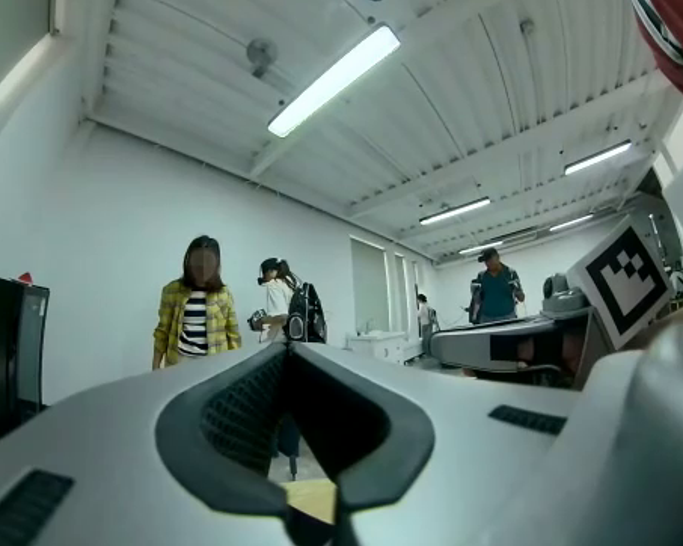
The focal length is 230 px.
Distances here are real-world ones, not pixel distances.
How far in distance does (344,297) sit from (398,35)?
3.528 m

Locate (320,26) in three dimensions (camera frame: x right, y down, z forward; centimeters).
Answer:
(-3.9, -178.1, 110.3)

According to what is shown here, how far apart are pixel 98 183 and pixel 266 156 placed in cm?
186.0

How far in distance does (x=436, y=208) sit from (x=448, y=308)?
10.099 ft

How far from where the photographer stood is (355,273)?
4369 millimetres

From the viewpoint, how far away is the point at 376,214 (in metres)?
4.583

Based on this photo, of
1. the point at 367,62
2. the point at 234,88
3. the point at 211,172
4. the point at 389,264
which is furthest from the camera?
the point at 389,264

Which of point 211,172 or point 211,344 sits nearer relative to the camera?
point 211,344

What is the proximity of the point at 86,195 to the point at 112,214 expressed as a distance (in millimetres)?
334

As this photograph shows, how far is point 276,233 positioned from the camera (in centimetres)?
300.3

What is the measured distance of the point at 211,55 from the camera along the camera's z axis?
1115 millimetres

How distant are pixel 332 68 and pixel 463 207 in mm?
3345

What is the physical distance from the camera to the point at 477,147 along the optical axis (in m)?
2.695

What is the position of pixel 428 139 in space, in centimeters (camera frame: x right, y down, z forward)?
(115.0, -158.1, 253.4)

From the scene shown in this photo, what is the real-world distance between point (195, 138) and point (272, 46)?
1.653 metres

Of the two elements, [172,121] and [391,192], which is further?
[391,192]

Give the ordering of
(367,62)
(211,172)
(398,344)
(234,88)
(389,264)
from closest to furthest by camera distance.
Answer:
(367,62) < (234,88) < (211,172) < (398,344) < (389,264)

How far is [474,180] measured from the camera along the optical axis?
348.0 centimetres

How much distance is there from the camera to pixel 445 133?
2.428 m

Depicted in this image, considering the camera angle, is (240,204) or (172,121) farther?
(240,204)

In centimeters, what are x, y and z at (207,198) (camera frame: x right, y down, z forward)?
(-153.9, -84.7, 223.7)

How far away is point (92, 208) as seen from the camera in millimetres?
1267

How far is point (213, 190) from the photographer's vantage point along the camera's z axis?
230.5cm
